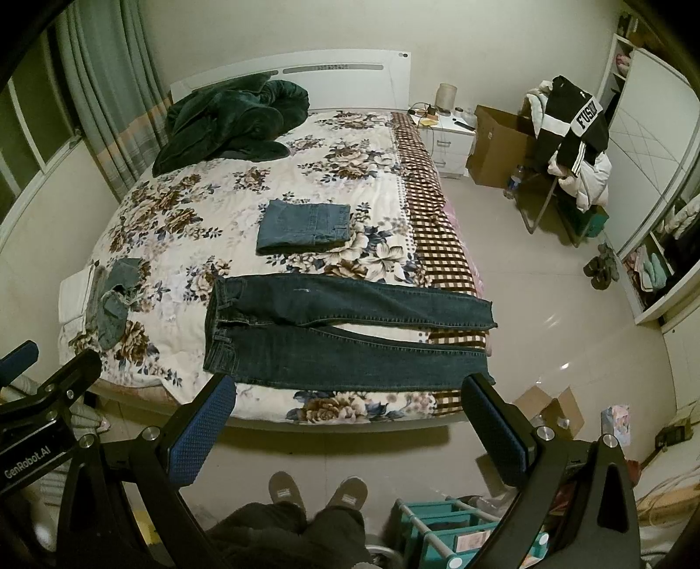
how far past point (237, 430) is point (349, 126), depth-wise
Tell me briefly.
Roughly 39.5 cm.
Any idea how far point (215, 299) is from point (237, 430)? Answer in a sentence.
I get 69.1 cm.
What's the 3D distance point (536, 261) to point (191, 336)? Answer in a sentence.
I get 215.6 cm.
